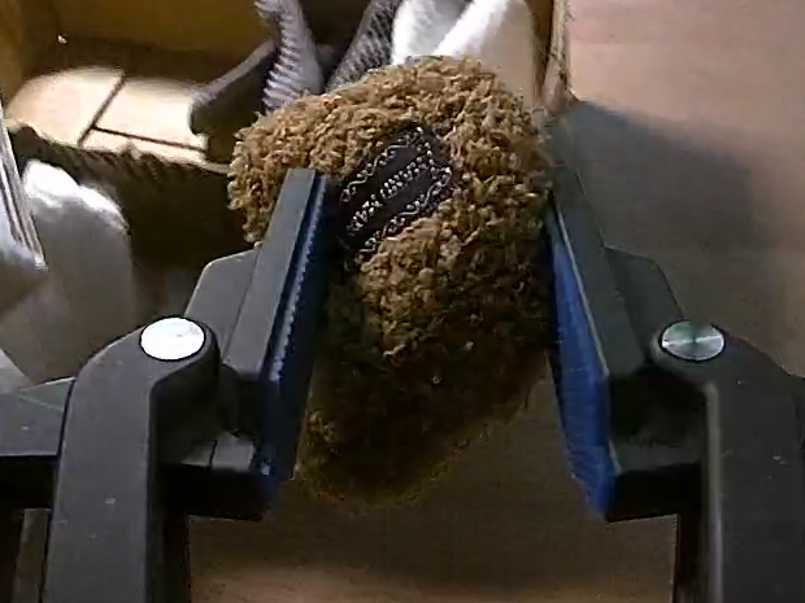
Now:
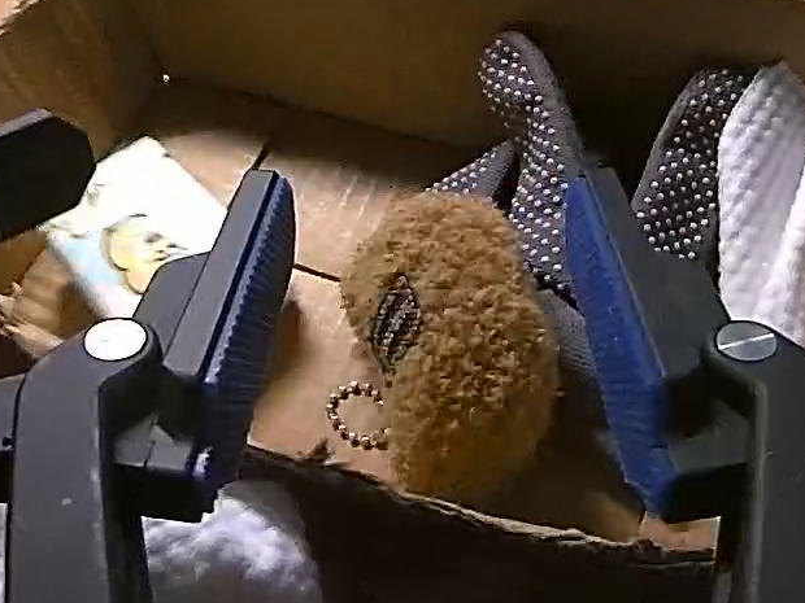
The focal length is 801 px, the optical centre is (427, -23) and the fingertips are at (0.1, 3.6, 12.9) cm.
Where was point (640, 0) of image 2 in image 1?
out of view
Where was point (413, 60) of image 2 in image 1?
[214, 2]
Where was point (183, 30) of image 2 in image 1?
[72, 0]
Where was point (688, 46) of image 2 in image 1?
out of view
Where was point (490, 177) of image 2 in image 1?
[255, 67]
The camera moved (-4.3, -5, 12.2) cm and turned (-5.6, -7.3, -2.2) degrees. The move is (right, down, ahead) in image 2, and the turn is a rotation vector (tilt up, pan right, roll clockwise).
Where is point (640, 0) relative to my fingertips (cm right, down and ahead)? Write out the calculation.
Same point in image 1: out of view, so can't triangulate
Estimated depth ≈ 19.0 cm
Right of the camera ≈ 5.2 cm
Down from the camera ≈ 0.6 cm
From the fingertips = (right, down, depth) - fingertips = (5.2, 0.6, 19.0) - (0.1, 3.6, 12.9) = (5.1, -3.0, 6.1) cm
Would closing now pinch that exact spot? no
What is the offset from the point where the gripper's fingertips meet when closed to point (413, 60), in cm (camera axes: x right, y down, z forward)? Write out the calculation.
Same point in image 1: (214, 2)
Lens distortion: small
Without the rotation = (214, 2) rotated by (5.6, 7.3, 2.2) degrees = (321, -82)
Shift in y = -82 - 60 = -142 px
Pixels from centre = -82 - (-23) = -59 px
Depth = (focal length × move down - pixels from centre × move ahead) / shift = (801 × (-5) - (-59) × 12.2) / (-142) = (-4005 - (-719.8)) / (-142) = -3285.2 / (-142) = 23.1 cm
Right of the camera = (x - centre x) × depth / focal length = (413 - 427) × 23.1 / 801 = -0.4 cm
Down from the camera = (y - centre y) × depth / focal length = (60 - (-23)) × 23.1 / 801 = 2.4 cm
From the fingertips = (right, down, depth) - fingertips = (-0.4, 2.4, 23.1) - (0.1, 3.6, 12.9) = (-0.5, -1.2, 10.2) cm
Would closing now pinch that exact spot? no
